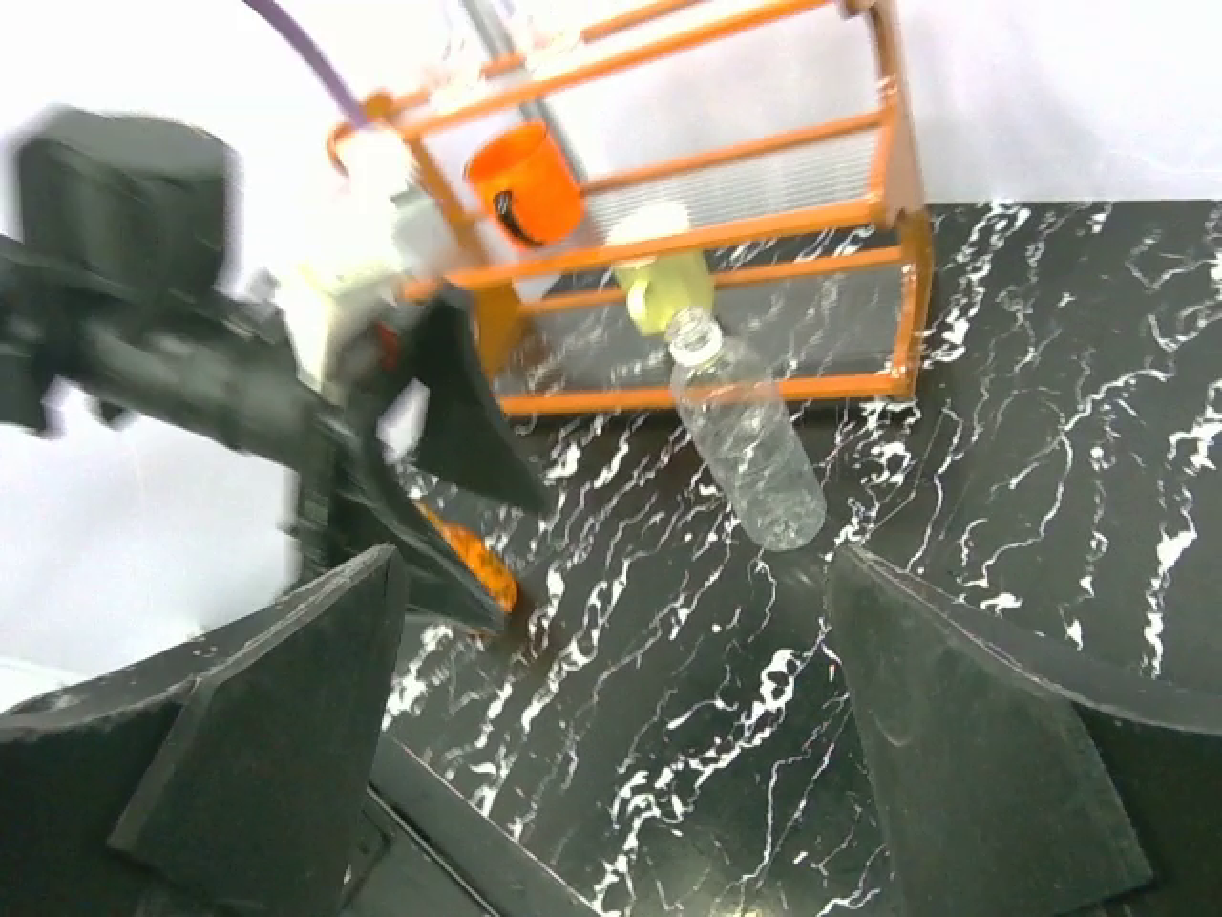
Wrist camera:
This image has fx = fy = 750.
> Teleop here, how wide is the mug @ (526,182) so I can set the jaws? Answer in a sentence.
Width-wise, the mug @ (526,182) comes in at 3.3 inches.
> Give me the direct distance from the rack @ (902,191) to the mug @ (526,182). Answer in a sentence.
Measured point to point, the rack @ (902,191) and the mug @ (526,182) are 12.1 inches apart.
